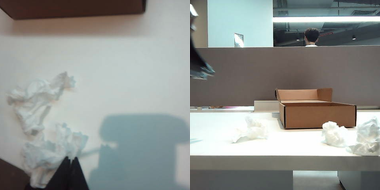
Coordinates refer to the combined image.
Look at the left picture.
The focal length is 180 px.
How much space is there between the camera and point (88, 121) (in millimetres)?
199

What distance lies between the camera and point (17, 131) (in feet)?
0.72

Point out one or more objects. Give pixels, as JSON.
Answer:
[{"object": "wad", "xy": [53, 152]}]

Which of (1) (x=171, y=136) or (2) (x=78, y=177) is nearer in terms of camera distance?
(2) (x=78, y=177)

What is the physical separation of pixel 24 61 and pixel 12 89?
0.217ft

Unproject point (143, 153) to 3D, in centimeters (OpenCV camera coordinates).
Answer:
(4.6, 5.6, 17.4)

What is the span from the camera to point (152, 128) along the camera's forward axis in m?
0.18

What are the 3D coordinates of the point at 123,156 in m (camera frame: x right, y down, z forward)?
(0.028, 0.060, 0.178)

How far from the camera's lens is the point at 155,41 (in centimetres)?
20.3

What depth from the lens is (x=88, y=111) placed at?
202 millimetres

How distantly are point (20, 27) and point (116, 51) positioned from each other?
16.0 centimetres

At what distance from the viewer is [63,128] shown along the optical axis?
0.19m

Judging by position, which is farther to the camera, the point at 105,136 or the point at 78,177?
the point at 105,136

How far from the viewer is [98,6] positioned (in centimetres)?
21.5

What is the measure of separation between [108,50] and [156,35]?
0.06 m

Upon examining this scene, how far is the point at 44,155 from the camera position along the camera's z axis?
16.0 centimetres

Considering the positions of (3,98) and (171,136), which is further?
(3,98)

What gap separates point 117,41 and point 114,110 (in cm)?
8.4
